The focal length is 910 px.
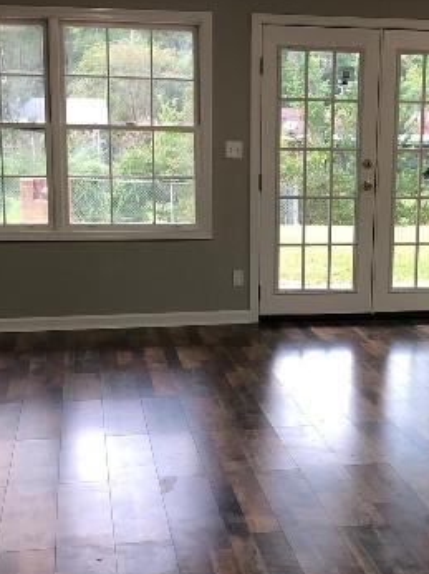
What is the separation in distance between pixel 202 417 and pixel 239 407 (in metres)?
0.25

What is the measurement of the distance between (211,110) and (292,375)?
217 cm

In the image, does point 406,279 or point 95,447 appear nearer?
point 95,447

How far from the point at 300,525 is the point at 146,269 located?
3545 mm

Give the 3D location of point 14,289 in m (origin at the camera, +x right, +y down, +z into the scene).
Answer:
(-1.39, 0.02, 6.50)

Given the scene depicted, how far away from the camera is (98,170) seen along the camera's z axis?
652 centimetres

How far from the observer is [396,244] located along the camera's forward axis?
22.4 ft

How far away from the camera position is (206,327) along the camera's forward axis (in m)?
6.64

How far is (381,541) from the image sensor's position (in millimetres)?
3137

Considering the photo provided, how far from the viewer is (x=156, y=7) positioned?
6.34 m

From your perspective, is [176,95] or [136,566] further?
[176,95]

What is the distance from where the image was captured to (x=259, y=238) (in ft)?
21.9

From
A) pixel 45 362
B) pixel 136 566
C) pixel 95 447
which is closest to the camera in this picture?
pixel 136 566

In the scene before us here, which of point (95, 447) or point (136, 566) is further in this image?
point (95, 447)

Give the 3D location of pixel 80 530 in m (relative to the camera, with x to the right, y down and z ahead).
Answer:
(-0.47, 0.86, 3.27)

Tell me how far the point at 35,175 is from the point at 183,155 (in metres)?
1.03

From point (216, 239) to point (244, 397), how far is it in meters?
2.00

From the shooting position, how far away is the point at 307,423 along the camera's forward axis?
4.43 metres

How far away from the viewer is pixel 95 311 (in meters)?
6.59

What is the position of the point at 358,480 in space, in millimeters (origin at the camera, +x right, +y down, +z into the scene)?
(592, 793, 3703)

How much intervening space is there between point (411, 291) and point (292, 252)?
98 centimetres

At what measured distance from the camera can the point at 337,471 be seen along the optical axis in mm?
3795

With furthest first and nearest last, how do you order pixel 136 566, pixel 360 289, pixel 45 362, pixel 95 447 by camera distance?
pixel 360 289
pixel 45 362
pixel 95 447
pixel 136 566
